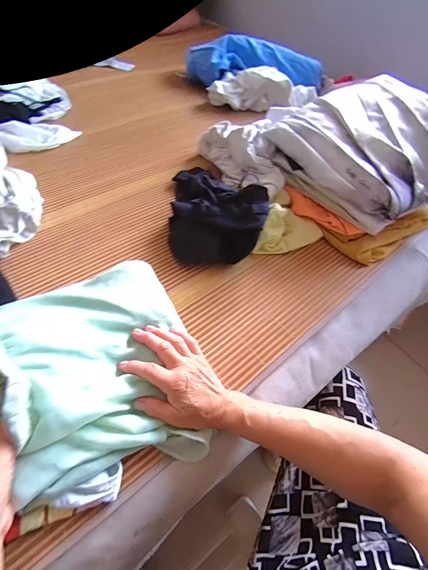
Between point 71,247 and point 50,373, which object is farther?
point 71,247

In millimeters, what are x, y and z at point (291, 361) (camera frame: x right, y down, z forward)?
(116, 114, 419)

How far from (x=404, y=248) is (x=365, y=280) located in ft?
0.491

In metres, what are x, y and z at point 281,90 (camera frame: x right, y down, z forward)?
(0.213, -0.615, 0.893)

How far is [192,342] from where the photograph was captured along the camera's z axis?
1.287 feet

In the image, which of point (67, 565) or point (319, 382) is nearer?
point (67, 565)

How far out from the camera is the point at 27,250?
1.608 ft

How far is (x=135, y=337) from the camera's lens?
1.219ft

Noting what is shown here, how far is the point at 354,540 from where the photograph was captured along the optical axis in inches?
13.67

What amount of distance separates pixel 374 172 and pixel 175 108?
69.4 cm

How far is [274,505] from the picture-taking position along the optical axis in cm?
41.9

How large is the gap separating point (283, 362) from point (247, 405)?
10.2cm

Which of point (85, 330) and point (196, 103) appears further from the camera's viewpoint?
point (196, 103)

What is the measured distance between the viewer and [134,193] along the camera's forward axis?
2.016ft

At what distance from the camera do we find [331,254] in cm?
54.1

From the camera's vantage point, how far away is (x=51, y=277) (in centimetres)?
46.9

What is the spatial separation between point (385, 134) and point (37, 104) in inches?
36.87

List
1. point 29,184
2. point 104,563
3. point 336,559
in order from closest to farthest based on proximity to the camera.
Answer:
point 104,563
point 336,559
point 29,184

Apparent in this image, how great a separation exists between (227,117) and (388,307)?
0.725 m

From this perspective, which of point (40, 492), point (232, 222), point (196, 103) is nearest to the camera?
point (40, 492)

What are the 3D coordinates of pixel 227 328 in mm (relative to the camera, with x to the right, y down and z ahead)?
(21, 70, 448)

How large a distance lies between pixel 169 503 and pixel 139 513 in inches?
1.36

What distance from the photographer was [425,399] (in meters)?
0.963
